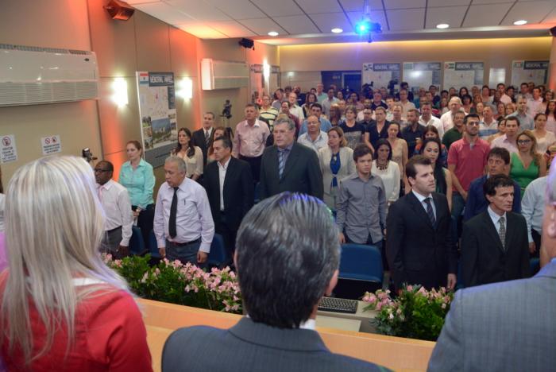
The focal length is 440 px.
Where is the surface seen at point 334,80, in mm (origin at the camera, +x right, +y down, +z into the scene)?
(1881, -3486, 14695)

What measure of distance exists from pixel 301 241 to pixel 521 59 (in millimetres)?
14592

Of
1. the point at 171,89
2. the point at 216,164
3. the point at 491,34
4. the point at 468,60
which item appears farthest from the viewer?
the point at 468,60

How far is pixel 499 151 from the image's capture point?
14.4ft

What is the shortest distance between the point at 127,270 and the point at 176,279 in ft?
1.17

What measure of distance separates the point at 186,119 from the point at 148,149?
1630 mm

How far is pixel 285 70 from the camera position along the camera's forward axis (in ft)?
49.7

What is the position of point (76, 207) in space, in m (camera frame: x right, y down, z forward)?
(-0.51, 0.05, 1.12)

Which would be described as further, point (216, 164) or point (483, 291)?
point (216, 164)

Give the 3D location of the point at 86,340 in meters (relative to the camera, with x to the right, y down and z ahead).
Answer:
(-0.46, 0.37, 1.07)

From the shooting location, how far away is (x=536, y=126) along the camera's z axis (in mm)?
6305

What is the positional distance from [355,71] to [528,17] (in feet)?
23.3

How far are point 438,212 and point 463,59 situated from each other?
1176cm

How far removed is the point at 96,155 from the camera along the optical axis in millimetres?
5926

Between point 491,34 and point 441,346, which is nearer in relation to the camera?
point 441,346

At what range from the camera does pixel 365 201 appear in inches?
165

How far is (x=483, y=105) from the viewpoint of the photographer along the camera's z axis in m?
8.79

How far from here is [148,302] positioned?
2514 mm

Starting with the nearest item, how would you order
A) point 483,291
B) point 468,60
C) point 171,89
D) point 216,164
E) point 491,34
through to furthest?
1. point 483,291
2. point 216,164
3. point 171,89
4. point 491,34
5. point 468,60

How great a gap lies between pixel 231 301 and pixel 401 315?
92 cm

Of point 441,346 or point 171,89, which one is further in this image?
point 171,89

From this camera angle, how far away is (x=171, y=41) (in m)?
7.82

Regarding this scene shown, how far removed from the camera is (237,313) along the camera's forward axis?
2.47 metres
